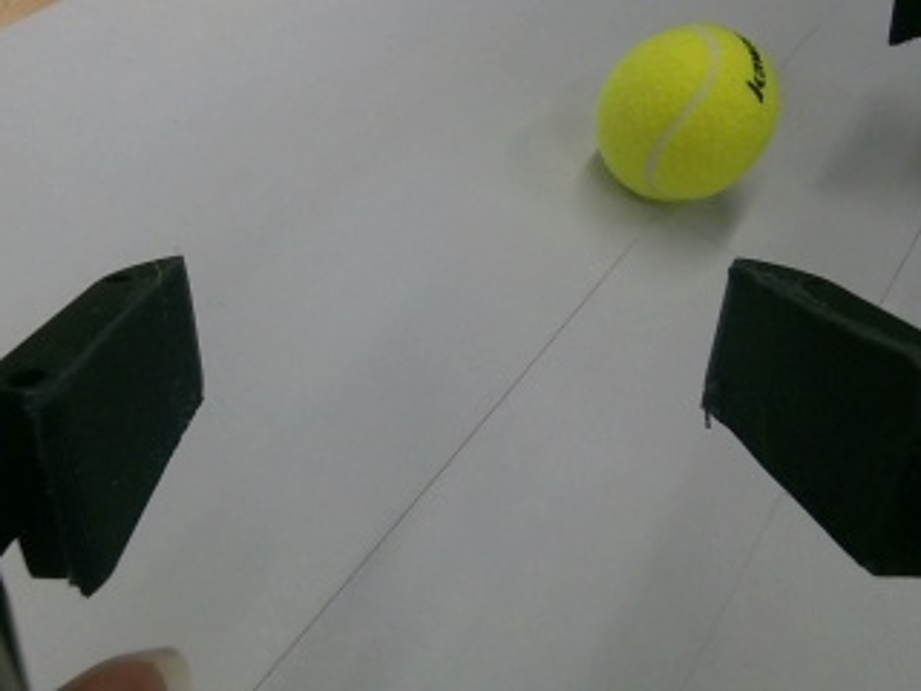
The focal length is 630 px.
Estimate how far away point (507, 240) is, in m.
0.26
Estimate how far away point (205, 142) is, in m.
0.27
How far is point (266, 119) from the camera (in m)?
0.28
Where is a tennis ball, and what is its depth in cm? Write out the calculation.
Pixel: (686, 107)
Opposite edges: (600, 113), (775, 113)
Apparent span = 775 − 600 = 175 px
Physical span ≈ 6.2 cm
Depth = focal length × physical span / apparent span = 630 × 6.2 / 175 = 22.3 cm
